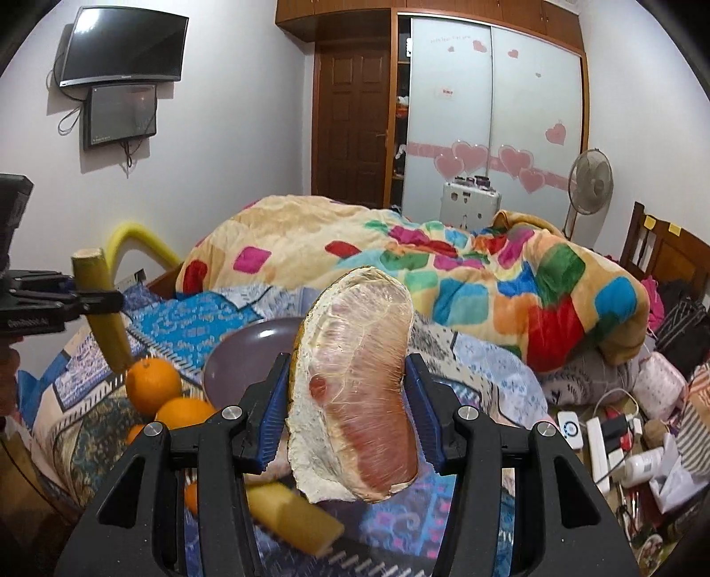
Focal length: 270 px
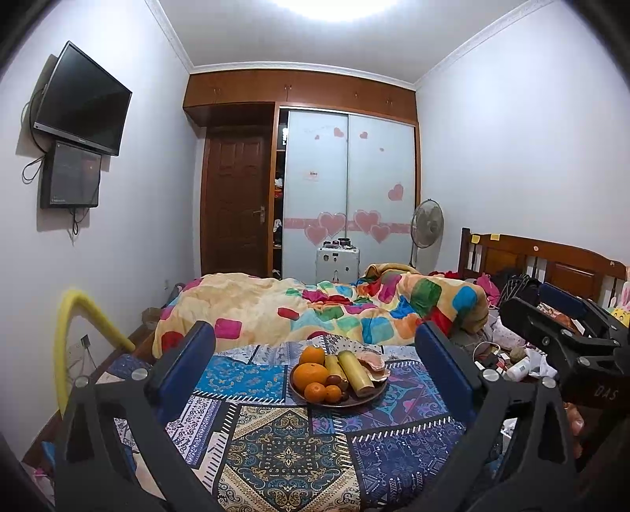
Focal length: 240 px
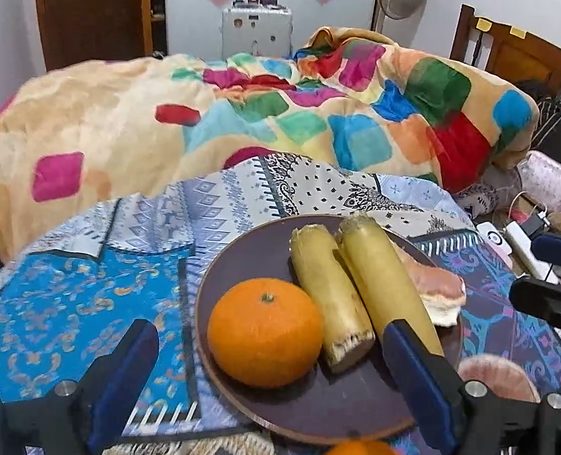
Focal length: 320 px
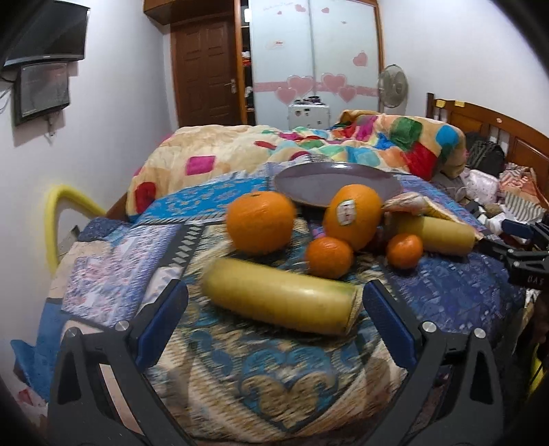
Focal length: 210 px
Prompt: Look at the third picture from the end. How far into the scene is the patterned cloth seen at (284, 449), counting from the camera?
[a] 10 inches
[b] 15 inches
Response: a

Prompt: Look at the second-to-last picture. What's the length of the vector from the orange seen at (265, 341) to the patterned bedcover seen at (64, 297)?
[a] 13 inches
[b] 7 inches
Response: b

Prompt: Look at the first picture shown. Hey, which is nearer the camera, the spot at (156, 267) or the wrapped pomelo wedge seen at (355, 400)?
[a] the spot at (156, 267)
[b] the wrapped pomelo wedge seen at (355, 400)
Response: b

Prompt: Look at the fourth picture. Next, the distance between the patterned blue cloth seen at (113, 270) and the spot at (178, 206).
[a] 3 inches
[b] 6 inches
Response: b

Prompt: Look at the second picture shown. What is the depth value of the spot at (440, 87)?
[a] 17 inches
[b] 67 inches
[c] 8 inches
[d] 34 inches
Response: b

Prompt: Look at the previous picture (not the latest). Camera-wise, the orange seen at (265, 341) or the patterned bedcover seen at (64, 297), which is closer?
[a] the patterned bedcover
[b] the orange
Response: b

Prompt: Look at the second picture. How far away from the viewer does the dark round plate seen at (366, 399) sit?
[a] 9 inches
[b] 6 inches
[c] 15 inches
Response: c

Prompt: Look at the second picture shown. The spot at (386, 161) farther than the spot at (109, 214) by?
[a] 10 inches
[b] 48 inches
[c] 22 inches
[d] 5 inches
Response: b

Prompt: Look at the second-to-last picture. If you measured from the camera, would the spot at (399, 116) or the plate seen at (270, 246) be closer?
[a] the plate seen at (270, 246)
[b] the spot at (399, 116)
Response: a

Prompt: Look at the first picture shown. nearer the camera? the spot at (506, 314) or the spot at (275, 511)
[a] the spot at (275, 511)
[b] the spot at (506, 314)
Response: a

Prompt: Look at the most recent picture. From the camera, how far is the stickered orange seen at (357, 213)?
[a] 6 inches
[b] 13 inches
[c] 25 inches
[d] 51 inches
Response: a

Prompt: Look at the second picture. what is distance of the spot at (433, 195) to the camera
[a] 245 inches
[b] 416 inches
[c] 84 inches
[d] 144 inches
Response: c

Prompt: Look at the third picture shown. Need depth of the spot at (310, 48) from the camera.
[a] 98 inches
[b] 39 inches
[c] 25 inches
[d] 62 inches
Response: b

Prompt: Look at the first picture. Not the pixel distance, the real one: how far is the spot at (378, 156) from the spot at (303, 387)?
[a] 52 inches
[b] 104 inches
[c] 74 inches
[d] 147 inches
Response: b

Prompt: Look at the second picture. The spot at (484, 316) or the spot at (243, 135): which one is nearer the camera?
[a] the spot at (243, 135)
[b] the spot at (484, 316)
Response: b

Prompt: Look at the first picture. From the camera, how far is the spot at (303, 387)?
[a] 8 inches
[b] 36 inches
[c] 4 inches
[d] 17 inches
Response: c

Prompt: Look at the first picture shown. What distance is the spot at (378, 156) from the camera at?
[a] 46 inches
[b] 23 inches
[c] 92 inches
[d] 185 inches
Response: c

